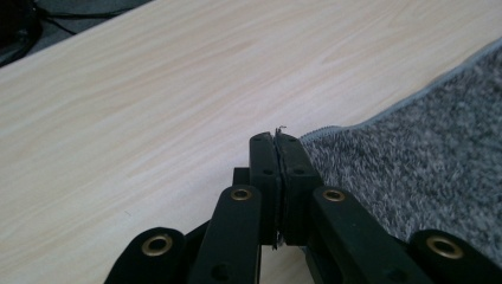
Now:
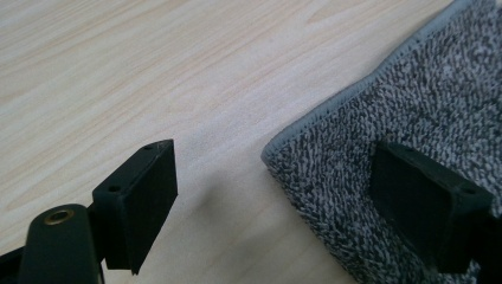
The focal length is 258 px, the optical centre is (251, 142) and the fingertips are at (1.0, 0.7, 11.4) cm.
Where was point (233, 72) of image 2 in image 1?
[278, 91]
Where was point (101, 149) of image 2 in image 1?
[193, 137]
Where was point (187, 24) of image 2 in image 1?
[244, 62]
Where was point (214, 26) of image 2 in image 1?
[263, 64]
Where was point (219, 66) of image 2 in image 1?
[268, 88]
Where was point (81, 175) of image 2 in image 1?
[179, 154]
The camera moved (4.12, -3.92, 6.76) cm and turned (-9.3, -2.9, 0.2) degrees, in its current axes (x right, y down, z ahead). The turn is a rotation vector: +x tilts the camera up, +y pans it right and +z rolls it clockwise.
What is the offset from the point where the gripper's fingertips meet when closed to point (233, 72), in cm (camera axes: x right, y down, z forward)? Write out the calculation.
Match in image 1: (278, 91)
Lens distortion: small
Without the rotation = (278, 91) rotated by (9.3, 2.9, -0.2) degrees = (293, 45)
Disparity in x = 293 - 233 = 60 px
Pixels from centre = 293 - 251 = 42 px
Depth = (focal length * move right - pixels from centre * move ahead) / disparity = (258 * 4.12 - 42 * 6.76) / 60 = (1062.96 - 283.92) / 60 = 779.04 / 60 = 13.0 cm
Right of the camera = (x - centre x) * depth / focal length = (233 - 251) * 13.0 / 258 = -0.9 cm
Down from the camera = (y - centre y) * depth / focal length = (72 - 142) * 13.0 / 258 = -3.5 cm
From the fingertips = (right, down, depth) - fingertips = (-0.9, -3.5, 13.0) - (1.0, 0.7, 11.4) = (-1.9, -4.2, 1.6) cm
Between the fingers? no
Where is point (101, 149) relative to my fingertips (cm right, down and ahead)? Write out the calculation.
Match in image 1: (193, 137)
Lens distortion: small
Without the rotation = (193, 137) rotated by (9.3, 2.9, -0.2) degrees = (206, 95)
Disparity in x = 206 - 101 = 105 px
Pixels from centre = 206 - 251 = -45 px
Depth = (focal length * move right - pixels from centre * move ahead) / disparity = (258 * 4.12 - (-45) * 6.76) / 105 = (1062.96 - (-304.2)) / 105 = 1367.16 / 105 = 13.0 cm
Right of the camera = (x - centre x) * depth / focal length = (101 - 251) * 13.0 / 258 = -7.6 cm
Down from the camera = (y - centre y) * depth / focal length = (149 - 142) * 13.0 / 258 = 0.4 cm
From the fingertips = (right, down, depth) - fingertips = (-7.6, 0.4, 13.0) - (1.0, 0.7, 11.4) = (-8.6, -0.3, 1.6) cm
Between the fingers? no
